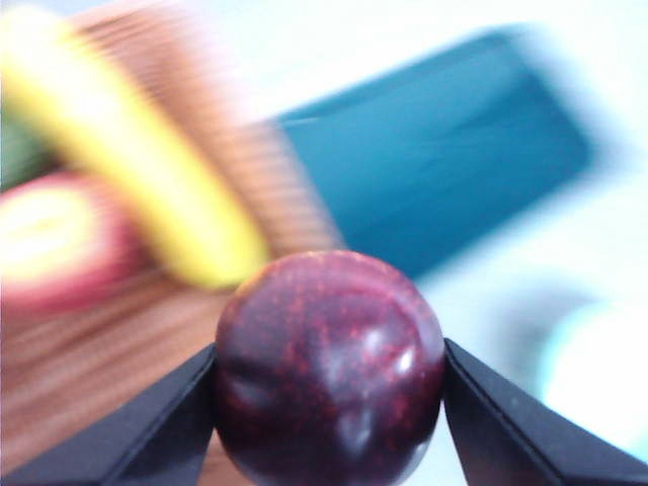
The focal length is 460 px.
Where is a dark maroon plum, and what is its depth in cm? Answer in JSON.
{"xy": [327, 379], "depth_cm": 9.4}
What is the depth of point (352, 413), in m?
0.094
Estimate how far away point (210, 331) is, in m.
0.285
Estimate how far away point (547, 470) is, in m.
0.070
